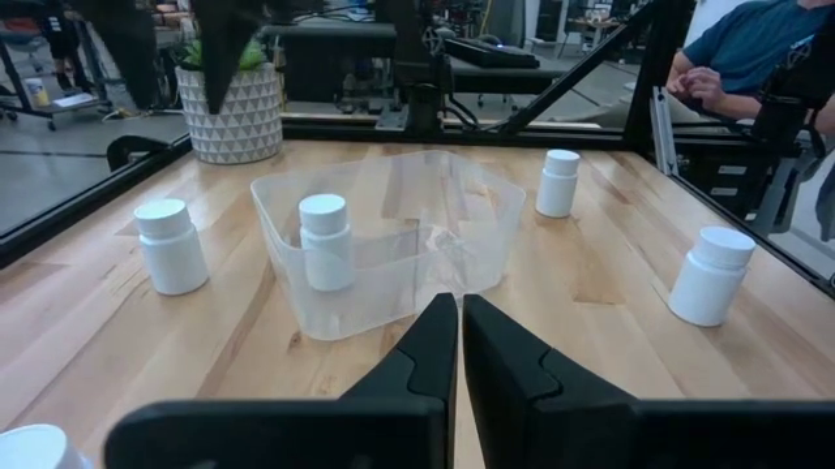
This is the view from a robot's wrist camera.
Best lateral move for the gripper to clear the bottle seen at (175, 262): right.
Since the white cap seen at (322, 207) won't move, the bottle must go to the right in the image to meet it.
